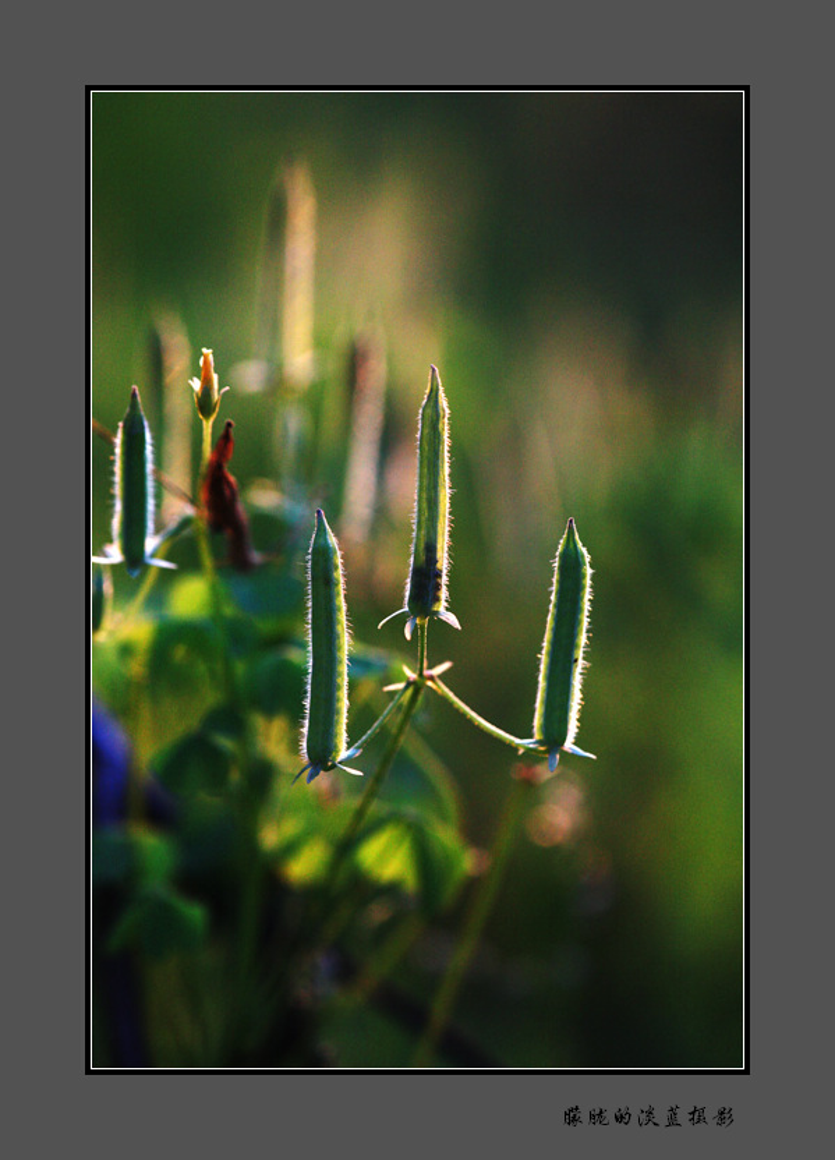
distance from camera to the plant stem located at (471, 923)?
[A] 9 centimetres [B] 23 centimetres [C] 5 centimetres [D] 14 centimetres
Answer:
D
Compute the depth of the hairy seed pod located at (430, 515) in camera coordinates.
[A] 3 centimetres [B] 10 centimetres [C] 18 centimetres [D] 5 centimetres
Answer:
B
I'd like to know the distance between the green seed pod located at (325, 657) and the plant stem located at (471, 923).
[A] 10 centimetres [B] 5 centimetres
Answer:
B
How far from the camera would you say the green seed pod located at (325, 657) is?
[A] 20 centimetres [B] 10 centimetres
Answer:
B
